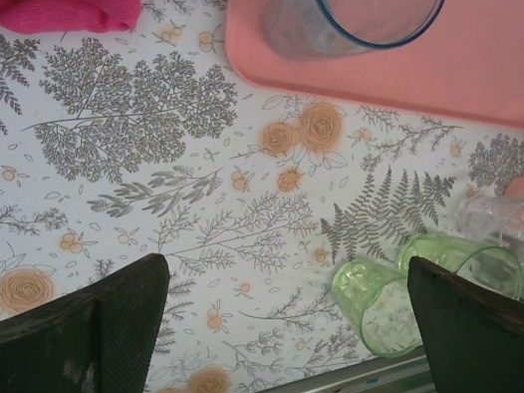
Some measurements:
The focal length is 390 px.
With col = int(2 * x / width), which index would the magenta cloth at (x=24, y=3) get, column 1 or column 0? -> column 0
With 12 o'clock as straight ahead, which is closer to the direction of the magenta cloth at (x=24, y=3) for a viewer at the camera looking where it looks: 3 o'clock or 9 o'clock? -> 9 o'clock
